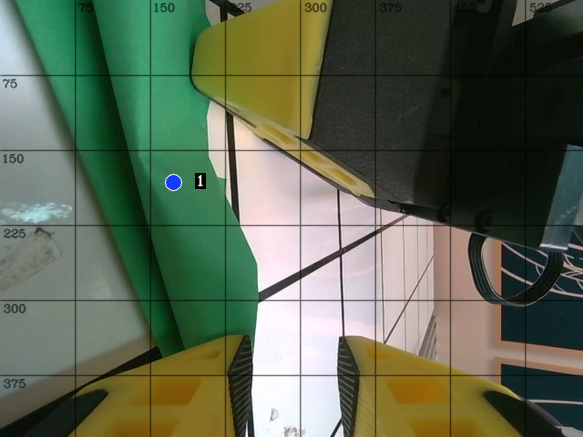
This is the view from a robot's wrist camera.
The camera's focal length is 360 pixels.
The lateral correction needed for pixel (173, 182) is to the left.
